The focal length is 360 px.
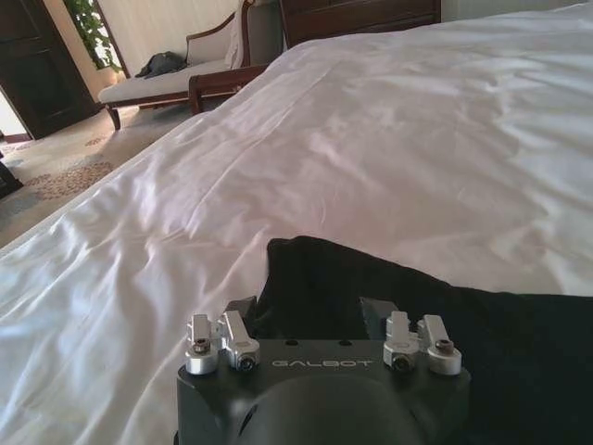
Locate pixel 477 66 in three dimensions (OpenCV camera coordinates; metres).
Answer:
(0.377, -0.325, 0.734)

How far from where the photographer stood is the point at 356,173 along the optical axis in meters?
0.484

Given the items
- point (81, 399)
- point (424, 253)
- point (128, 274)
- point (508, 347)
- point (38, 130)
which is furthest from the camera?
point (38, 130)

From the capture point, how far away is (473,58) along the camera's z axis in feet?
2.566

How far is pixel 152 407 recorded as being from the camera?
26.4 cm

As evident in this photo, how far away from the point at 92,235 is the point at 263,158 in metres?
0.270

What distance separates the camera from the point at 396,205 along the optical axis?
0.421 meters

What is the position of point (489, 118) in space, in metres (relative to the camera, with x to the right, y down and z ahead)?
(0.291, -0.159, 0.533)

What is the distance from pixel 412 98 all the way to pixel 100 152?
3130 mm

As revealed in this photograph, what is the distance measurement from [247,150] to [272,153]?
0.047 m

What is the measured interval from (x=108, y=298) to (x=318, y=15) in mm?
2880

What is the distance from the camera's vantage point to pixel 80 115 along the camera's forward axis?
4.434 m

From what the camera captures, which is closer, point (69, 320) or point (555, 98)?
point (69, 320)

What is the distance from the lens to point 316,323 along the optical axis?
0.884 feet

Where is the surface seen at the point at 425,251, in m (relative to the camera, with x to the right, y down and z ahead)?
(0.131, 0.026, 0.357)

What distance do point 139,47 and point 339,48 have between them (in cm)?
344.9

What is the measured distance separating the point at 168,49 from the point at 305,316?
418.1 centimetres

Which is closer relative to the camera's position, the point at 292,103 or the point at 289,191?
the point at 289,191

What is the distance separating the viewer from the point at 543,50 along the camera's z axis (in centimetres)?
68.8

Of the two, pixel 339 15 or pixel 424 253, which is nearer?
pixel 424 253

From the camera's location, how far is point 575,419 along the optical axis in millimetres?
202

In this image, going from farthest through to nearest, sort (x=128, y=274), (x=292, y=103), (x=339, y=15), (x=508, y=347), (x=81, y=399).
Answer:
1. (x=339, y=15)
2. (x=292, y=103)
3. (x=128, y=274)
4. (x=81, y=399)
5. (x=508, y=347)

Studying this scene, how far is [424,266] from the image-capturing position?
1.122 feet
